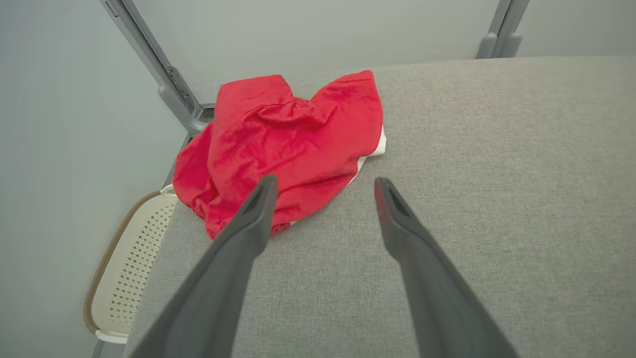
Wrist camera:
What is the direct line distance between the garment located at (288, 139) and the bare cushion located at (496, 174)? A rough figure will do. Don't use digits.
=> Twenty-two centimetres
What is the direct line distance between the spot at (298, 242) and the spot at (391, 286)? A rough figure will do. Don't use digits.
=> Nine centimetres
What is the direct line distance between the spot at (269, 19) and the spot at (568, 184)? A rough figure will do. Don't use digits.
=> Seventy-one centimetres
What is the direct line distance between the spot at (49, 87) and the spot at (524, 131)? A rough figure will do. Don't use digits.
=> Seventy-two centimetres
Work out how far the bare cushion located at (496, 174) is from the camera's viewpoint. A rough figure will do. Don't use digits.
=> Twenty-four centimetres
Compute the depth of the garment located at (288, 139) in camera coordinates. A rough figure will do. Don't use digits.
=> Twenty-eight centimetres
